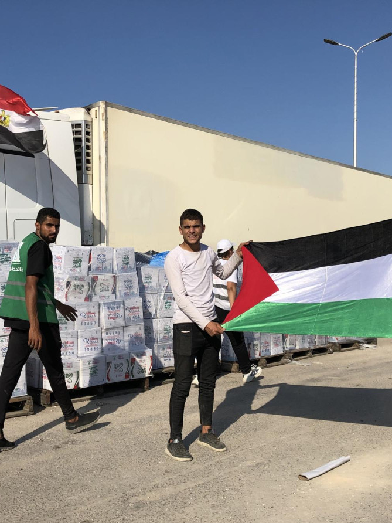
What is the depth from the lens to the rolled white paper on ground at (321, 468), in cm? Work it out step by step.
Edges: (299, 479), (350, 457)
Actual span parallel to the image plane: about 42.0 cm
Span in pixels = sqrt((350 - 299)^2 + (479 - 457)^2) = 56 px
Focal length: about 570 px
Distance from the camera = focal length * actual span / span in pixels = 570 * 42.0 / 56 = 427.5 cm
